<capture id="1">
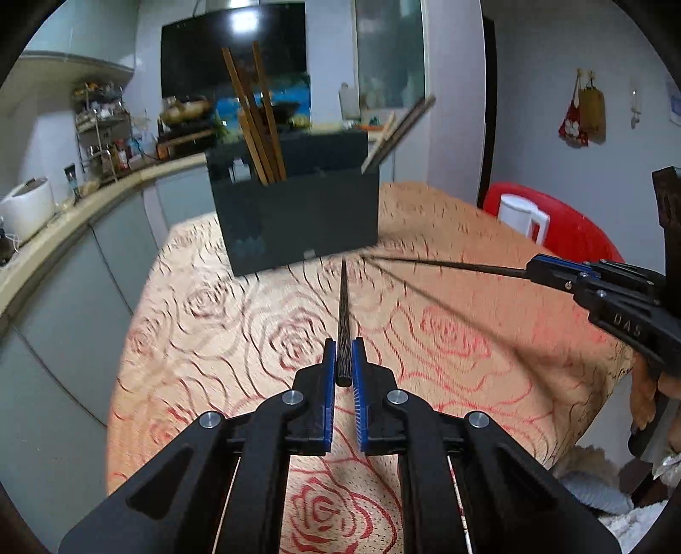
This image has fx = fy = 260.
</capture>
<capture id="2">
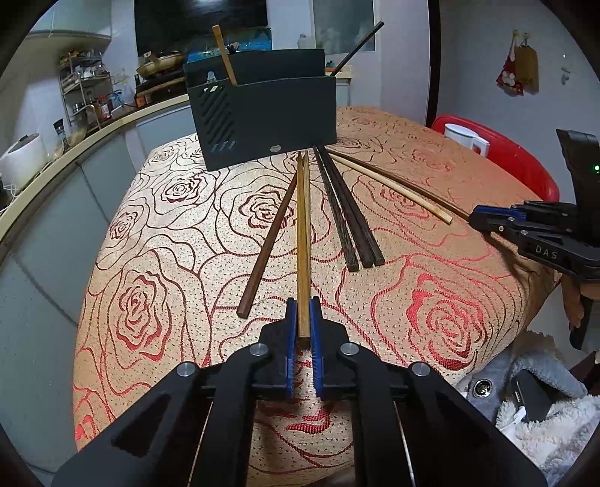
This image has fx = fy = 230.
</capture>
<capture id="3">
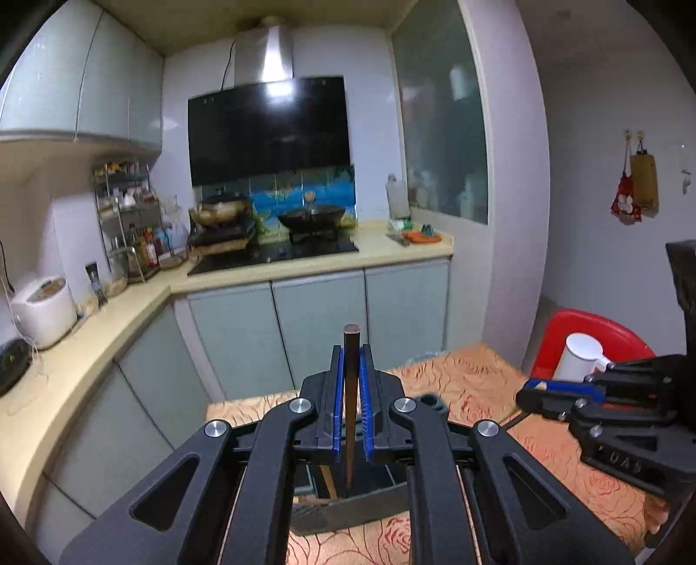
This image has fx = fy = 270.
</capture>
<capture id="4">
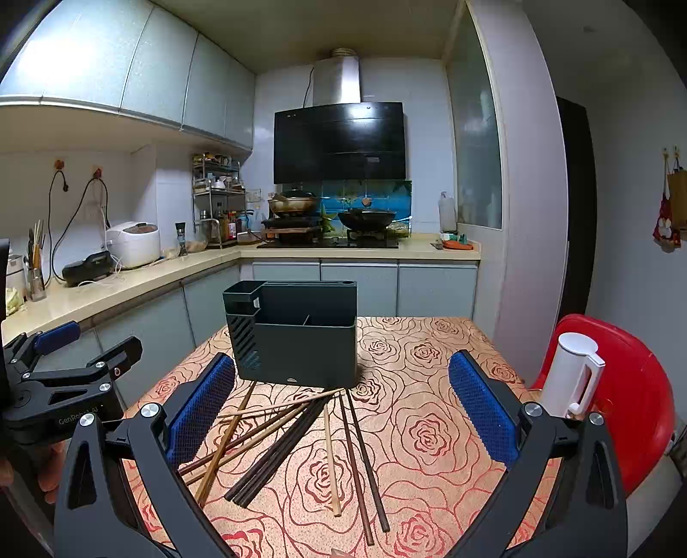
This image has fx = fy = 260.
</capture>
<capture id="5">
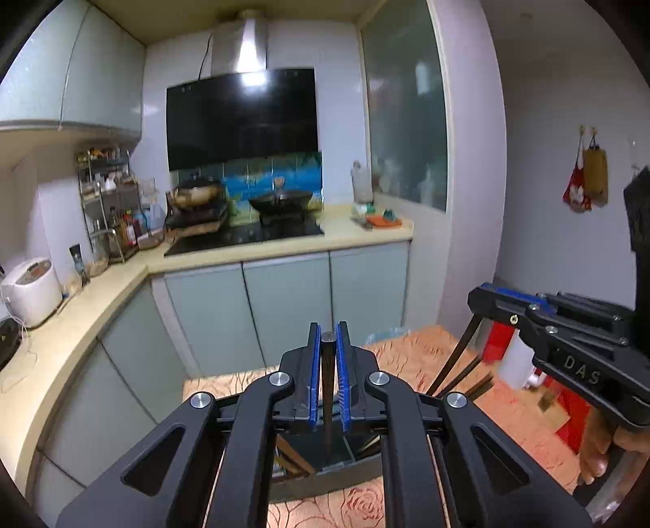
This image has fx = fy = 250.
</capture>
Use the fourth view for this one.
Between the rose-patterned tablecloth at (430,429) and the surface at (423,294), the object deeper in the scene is the surface at (423,294).
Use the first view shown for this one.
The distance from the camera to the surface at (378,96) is 1147 mm.
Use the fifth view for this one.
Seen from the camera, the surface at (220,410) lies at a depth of 69 mm.
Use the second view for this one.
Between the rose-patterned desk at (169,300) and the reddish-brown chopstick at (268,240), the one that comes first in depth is the rose-patterned desk.
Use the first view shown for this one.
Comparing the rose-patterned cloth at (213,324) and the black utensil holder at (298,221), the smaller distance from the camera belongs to the rose-patterned cloth.
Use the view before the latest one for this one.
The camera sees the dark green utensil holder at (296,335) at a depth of 389 mm.
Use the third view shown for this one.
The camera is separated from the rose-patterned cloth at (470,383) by 484 mm.
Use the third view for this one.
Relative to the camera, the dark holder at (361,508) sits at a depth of 221 mm.
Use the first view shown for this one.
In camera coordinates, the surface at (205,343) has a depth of 235 mm.
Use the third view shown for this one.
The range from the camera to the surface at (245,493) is 44 mm.
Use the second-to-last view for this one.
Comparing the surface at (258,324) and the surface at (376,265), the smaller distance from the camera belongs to the surface at (258,324).
